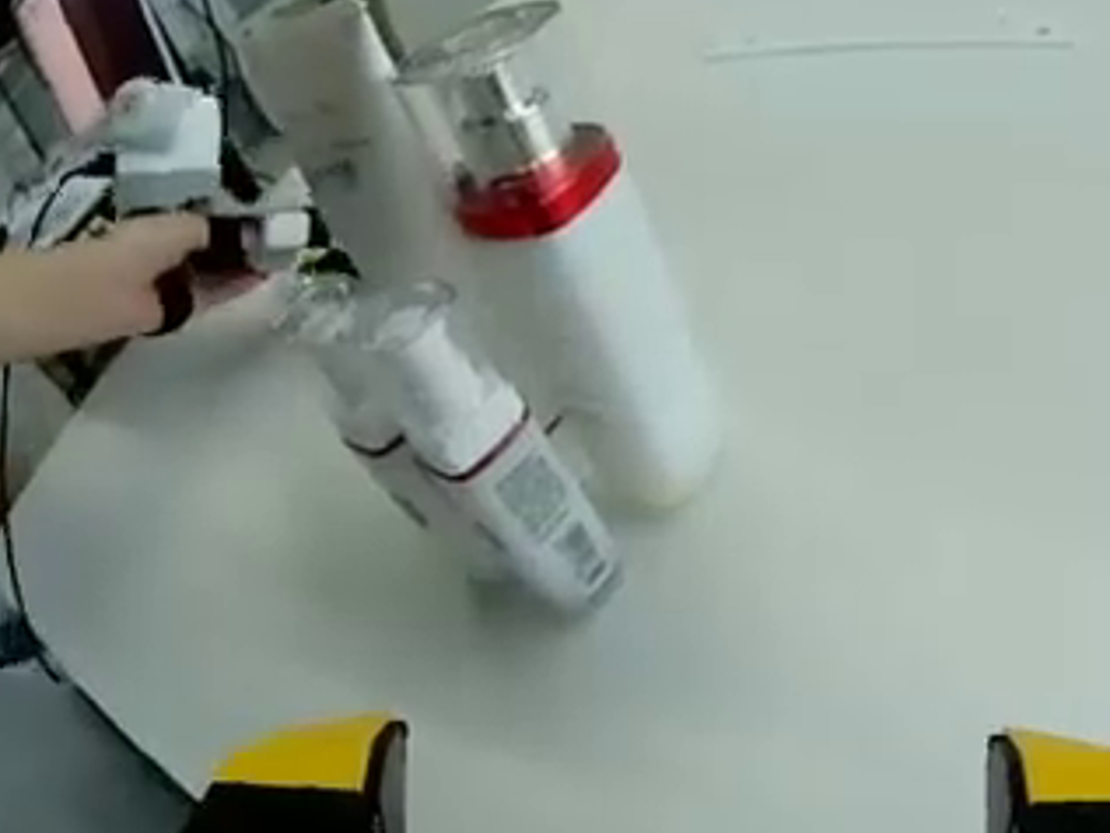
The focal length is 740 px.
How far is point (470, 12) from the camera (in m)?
2.565
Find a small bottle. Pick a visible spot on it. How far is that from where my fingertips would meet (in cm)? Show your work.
Where the fingertips would meet: pixel (727, 695), depth ≈ 12.8 cm
Small bottle: pixel (474, 439), depth ≈ 17.6 cm
Forward = object depth - fingertip depth = 17.6 - 12.8 = 4.8 cm
Right of the fingertips ≈ -5.8 cm
Down from the fingertips ≈ -4.4 cm
Straight-line distance = sqrt(forward^2 + right^2 + down^2) = sqrt(4.8^2 + (-5.8)^2 + (-4.4)^2) = 8.7 cm
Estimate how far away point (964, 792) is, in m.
0.164
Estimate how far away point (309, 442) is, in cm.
34.8
